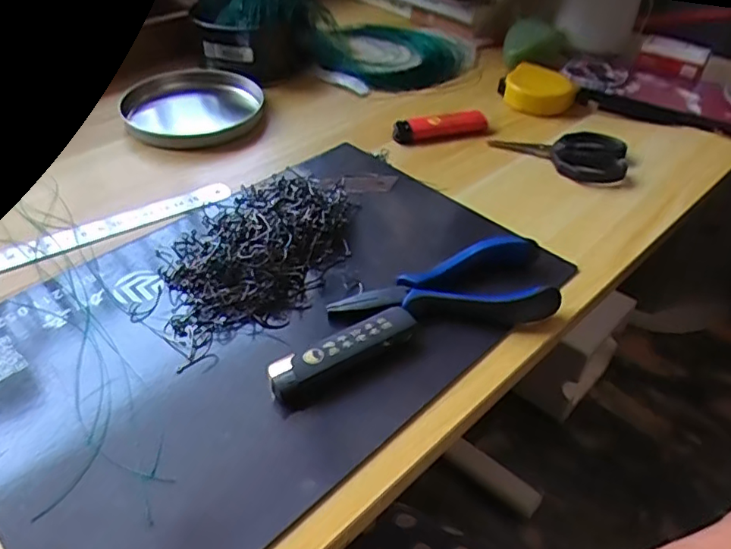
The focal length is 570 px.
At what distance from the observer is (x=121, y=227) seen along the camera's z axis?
360mm

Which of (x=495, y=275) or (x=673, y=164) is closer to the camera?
(x=495, y=275)

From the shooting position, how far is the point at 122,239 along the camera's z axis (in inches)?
13.87

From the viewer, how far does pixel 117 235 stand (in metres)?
0.355

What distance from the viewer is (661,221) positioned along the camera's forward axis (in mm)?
386

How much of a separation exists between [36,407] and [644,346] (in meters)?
1.377

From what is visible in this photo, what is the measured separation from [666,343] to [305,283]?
1.344m

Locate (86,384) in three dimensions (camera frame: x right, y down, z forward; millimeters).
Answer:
(-132, 52, 270)

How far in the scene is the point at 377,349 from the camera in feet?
0.916

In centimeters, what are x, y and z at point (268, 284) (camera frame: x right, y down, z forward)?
(-5.2, 0.6, 30.8)

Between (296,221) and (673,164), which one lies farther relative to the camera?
(673,164)

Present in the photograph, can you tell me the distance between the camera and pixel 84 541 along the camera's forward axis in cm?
21.6

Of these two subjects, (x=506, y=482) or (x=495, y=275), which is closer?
(x=495, y=275)

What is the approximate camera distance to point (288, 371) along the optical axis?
26.5 centimetres

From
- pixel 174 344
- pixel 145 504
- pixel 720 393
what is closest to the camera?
pixel 145 504

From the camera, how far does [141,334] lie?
0.966 ft

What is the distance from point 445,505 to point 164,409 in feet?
3.048

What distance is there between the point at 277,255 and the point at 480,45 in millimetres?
407

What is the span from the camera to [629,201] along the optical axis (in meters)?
0.411

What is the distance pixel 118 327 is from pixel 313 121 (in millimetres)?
249

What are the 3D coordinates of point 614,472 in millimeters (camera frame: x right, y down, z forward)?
(508, 403, 1168)

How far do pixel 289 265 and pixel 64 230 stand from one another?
0.155 m

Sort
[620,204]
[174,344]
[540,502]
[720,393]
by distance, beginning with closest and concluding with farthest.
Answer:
1. [174,344]
2. [620,204]
3. [540,502]
4. [720,393]
